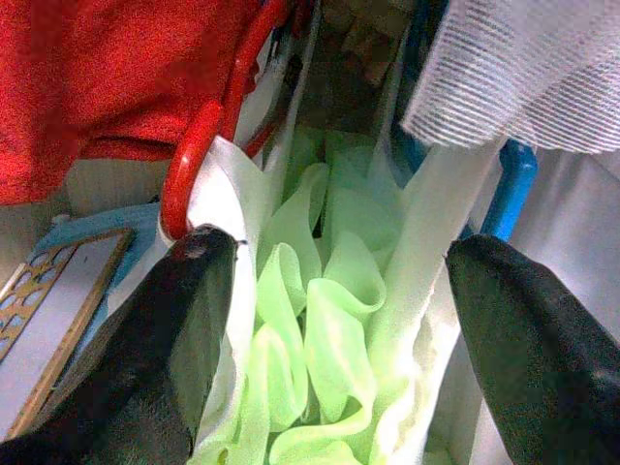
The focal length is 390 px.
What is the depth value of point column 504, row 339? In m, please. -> 0.076 metres.
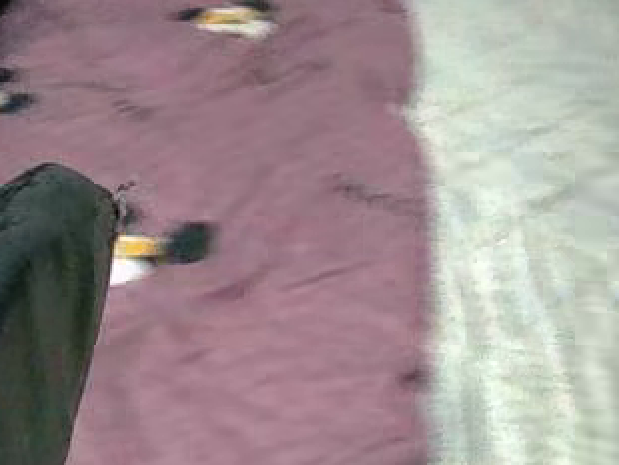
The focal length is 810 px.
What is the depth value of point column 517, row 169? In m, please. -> 0.816 metres.
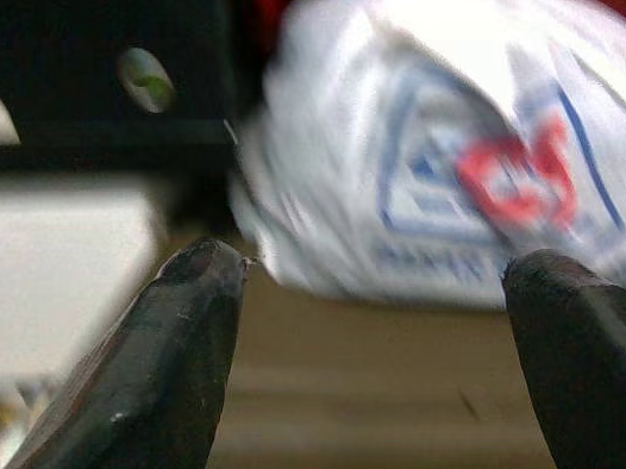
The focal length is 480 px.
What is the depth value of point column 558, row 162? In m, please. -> 0.260 metres.
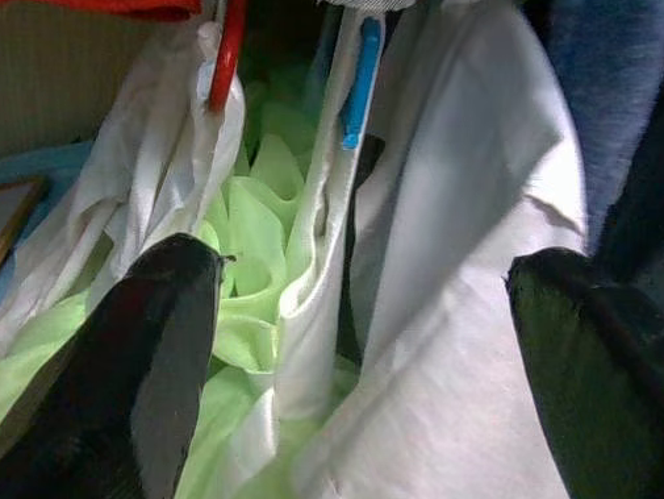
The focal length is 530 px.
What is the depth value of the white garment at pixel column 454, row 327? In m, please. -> 0.181 metres.
